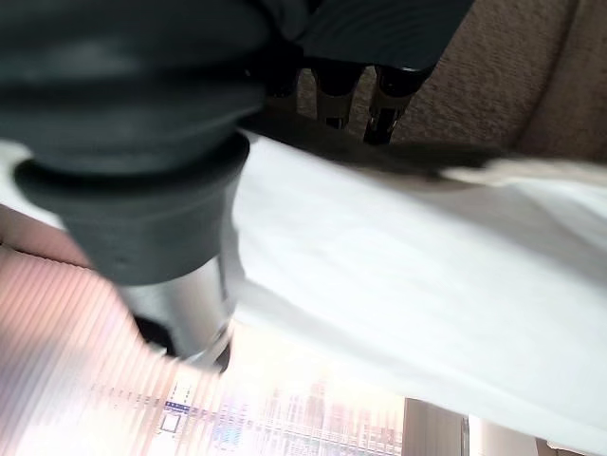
Query: Tell me how far into the scene the surface at <47, 50> sits, measured from the camera.
[A] 10.6 centimetres [B] 5.7 centimetres
Result: A
Query: How far does the surface at <146, 144> lie from the point of view of this shot?
[A] 12.7 centimetres [B] 25.7 centimetres
Result: A
Query: From the camera, how far is the surface at <40, 24>?
[A] 6.7 centimetres [B] 10.1 centimetres
Result: B
